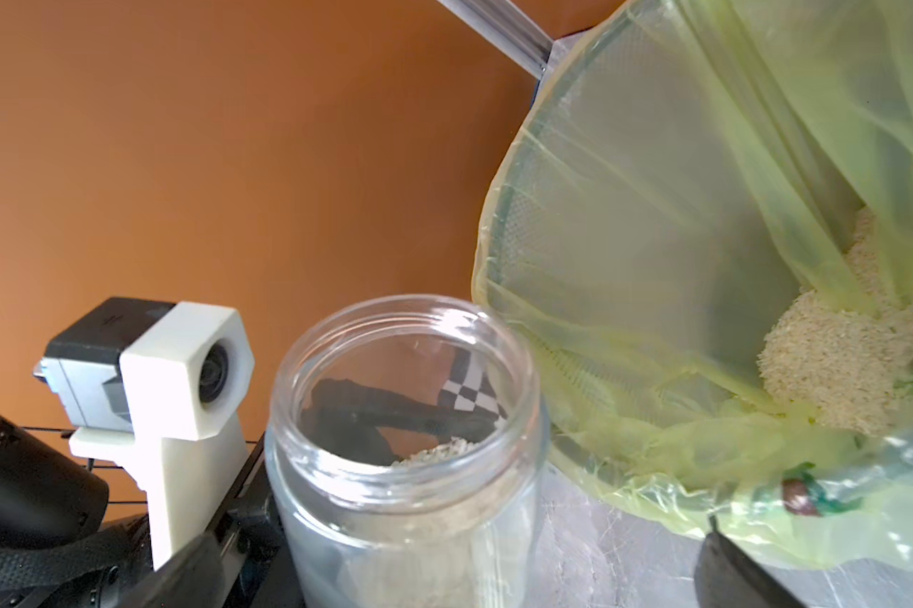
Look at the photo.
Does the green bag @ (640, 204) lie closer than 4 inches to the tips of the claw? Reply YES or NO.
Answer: NO
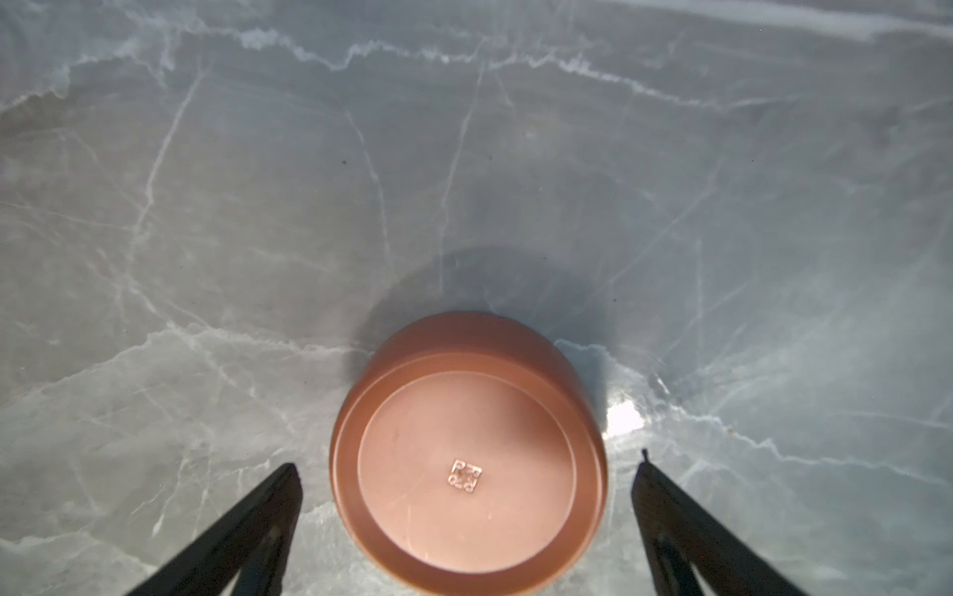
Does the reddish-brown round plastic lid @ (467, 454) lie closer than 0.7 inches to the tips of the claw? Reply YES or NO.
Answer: YES
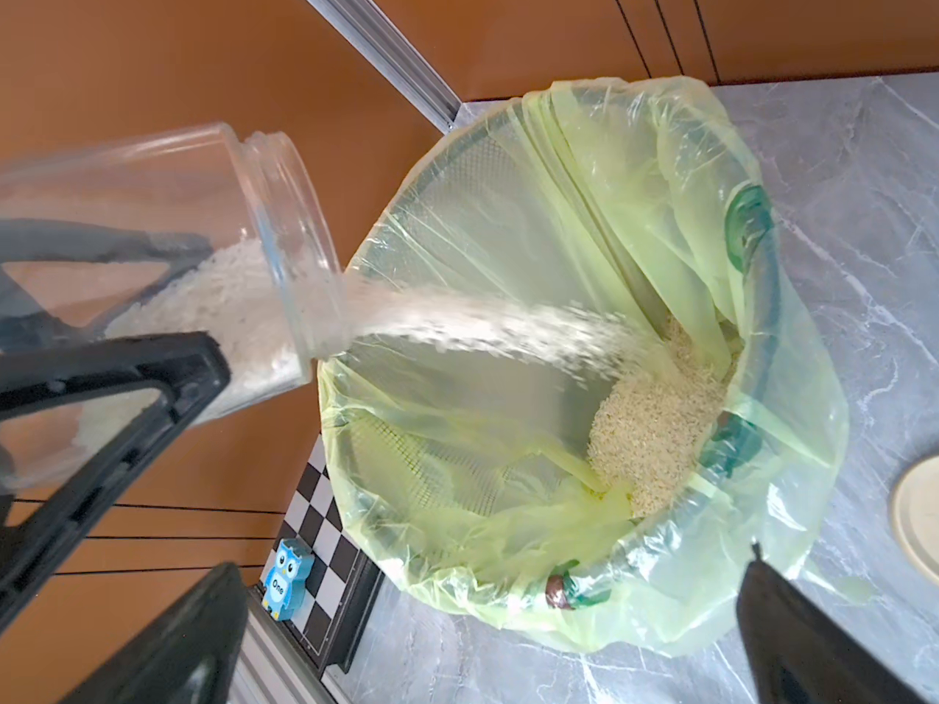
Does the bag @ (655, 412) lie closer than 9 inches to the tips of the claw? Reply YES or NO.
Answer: NO
